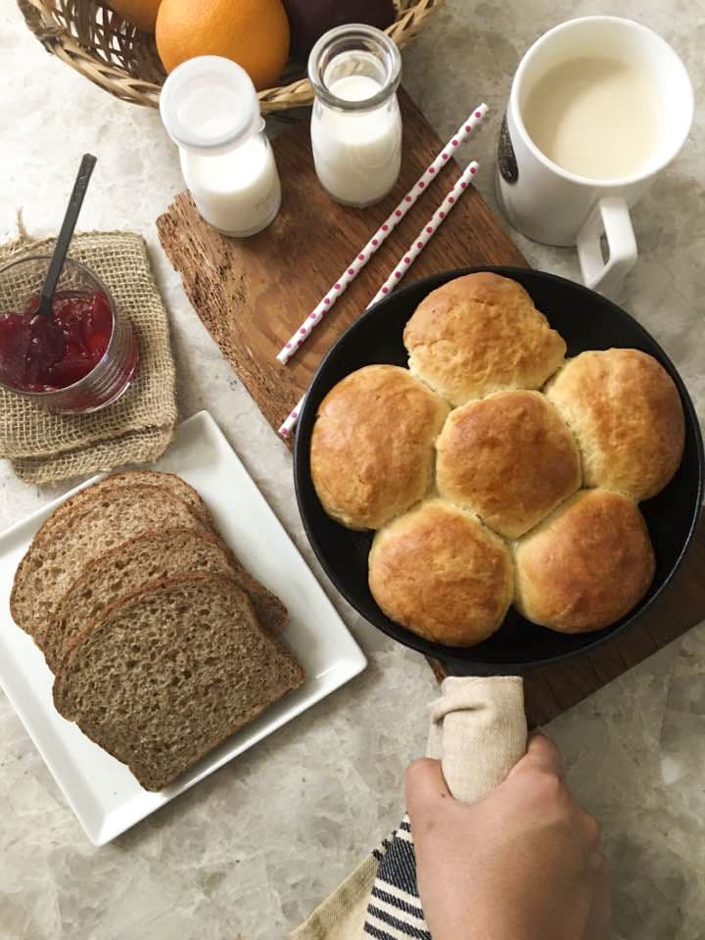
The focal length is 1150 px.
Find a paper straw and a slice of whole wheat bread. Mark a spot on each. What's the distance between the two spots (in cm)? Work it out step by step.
Paper straw: at (404, 264), depth ≈ 64.6 cm
Slice of whole wheat bread: at (173, 675), depth ≈ 64.7 cm
Offset in the image plane ≈ 26.4 cm
Depth offset = 64.7 - 64.6 = 0.1 cm
Distance = √(offset in the image plane² + depth offset²) = √(26.4² + 0.1²) = 26.4 cm
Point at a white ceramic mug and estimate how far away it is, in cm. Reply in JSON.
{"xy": [573, 193], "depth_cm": 58.7}
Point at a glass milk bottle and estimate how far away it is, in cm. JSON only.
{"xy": [355, 114], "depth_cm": 57.4}
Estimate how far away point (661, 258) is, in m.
0.668
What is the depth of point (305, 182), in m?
0.659
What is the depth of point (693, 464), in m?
0.564
